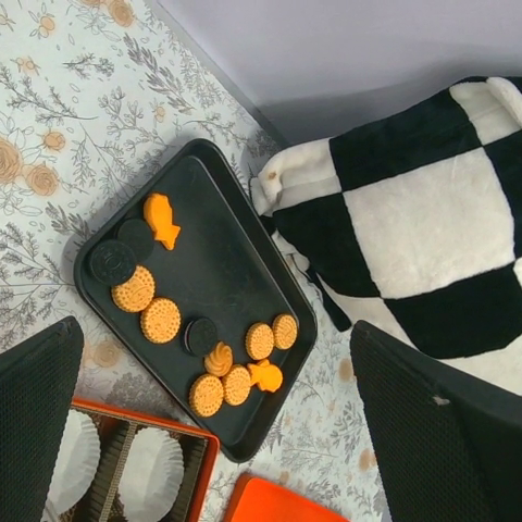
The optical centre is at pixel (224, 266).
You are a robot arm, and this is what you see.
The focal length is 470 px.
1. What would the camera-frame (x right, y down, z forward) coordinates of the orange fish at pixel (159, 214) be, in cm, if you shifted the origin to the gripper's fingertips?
(-6.6, -7.3, 34.4)
